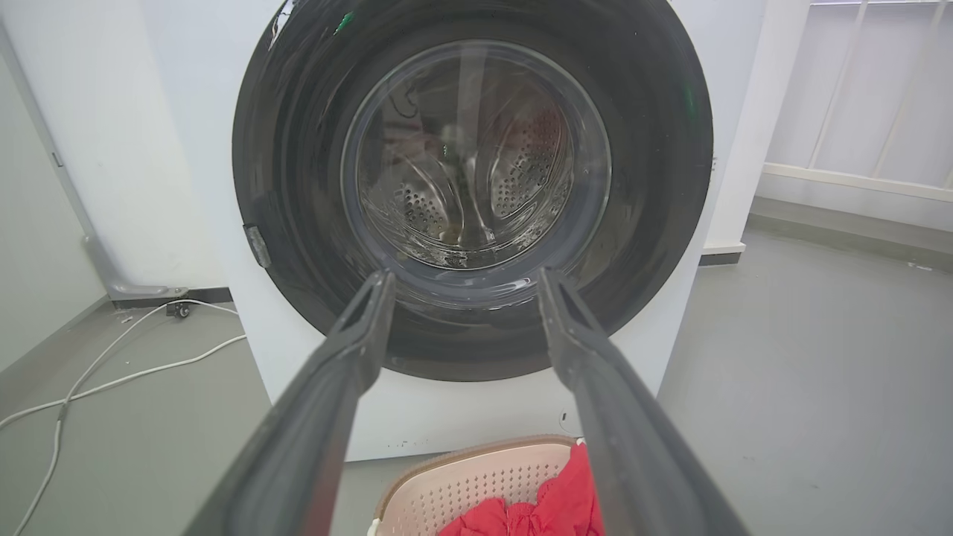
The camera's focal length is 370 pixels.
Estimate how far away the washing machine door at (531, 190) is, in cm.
38.5
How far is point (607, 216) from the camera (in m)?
0.43
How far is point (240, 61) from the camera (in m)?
0.34
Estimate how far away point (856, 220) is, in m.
1.44
